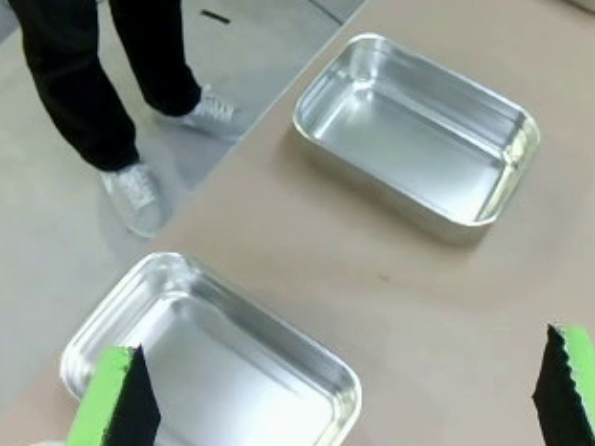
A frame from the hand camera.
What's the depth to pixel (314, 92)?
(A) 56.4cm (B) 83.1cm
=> A
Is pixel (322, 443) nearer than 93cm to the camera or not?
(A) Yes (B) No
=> A
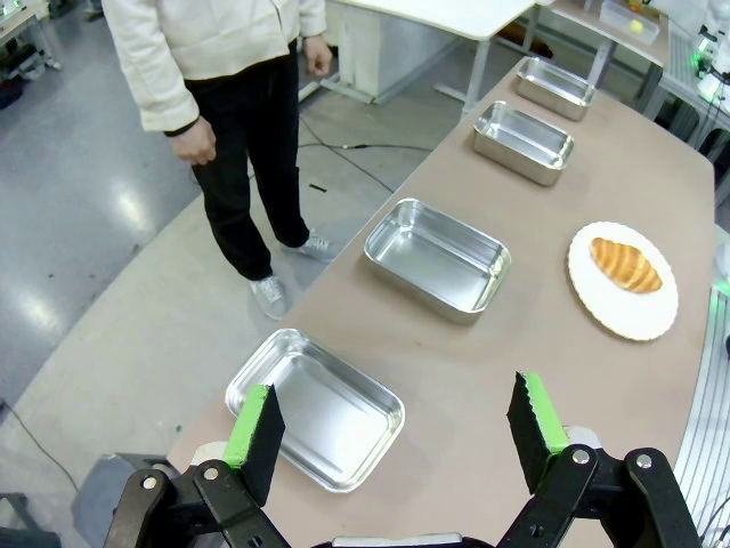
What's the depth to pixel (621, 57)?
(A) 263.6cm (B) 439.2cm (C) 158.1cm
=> A
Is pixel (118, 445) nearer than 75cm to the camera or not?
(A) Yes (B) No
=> B
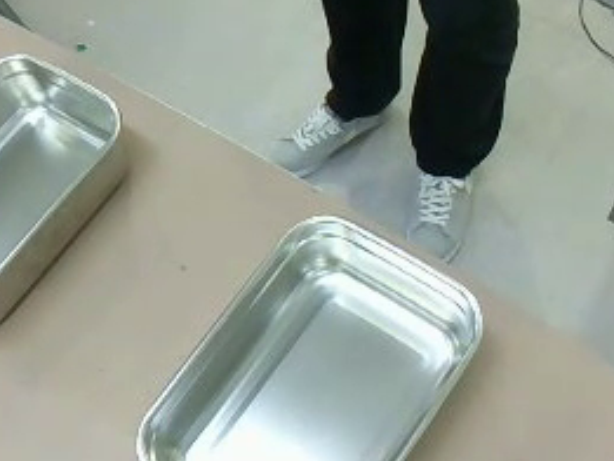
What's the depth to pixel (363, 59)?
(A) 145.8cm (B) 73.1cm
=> A
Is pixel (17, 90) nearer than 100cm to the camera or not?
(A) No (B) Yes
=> B
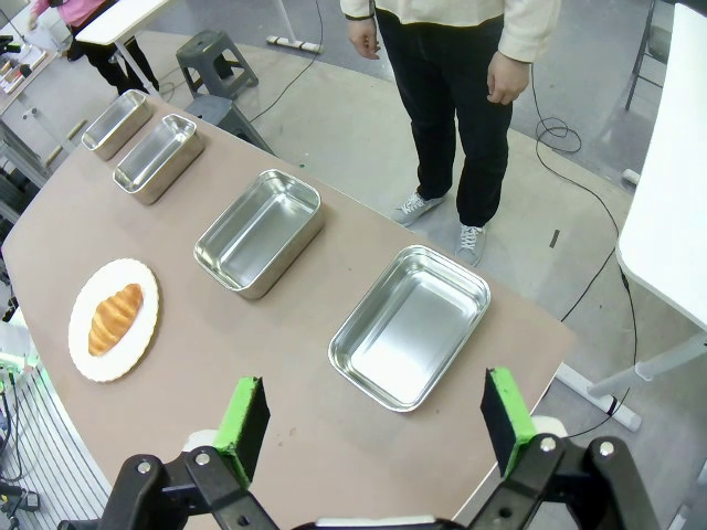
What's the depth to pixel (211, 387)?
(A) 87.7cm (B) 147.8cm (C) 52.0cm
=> C
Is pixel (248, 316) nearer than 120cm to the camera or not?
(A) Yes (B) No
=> A
